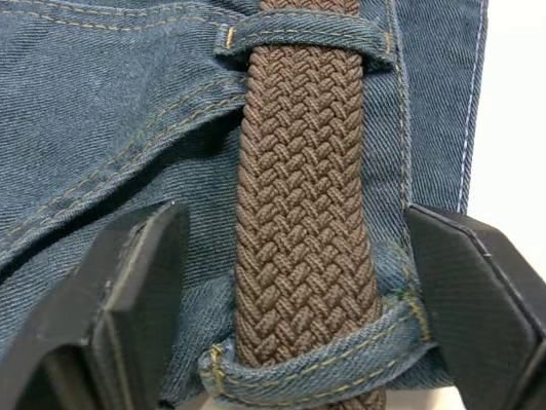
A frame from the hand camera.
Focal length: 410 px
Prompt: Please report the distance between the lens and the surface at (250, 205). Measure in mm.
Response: Estimated at 91 millimeters.

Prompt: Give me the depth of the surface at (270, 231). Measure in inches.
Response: The surface at (270, 231) sits about 3.5 inches away.

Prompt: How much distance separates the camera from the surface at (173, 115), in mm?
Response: 107 millimeters or so.

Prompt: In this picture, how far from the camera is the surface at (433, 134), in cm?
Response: Around 12.1 centimeters.

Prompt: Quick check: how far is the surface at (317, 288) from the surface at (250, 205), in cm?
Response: It's about 2.3 centimeters.

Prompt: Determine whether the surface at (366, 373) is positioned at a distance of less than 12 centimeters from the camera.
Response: yep

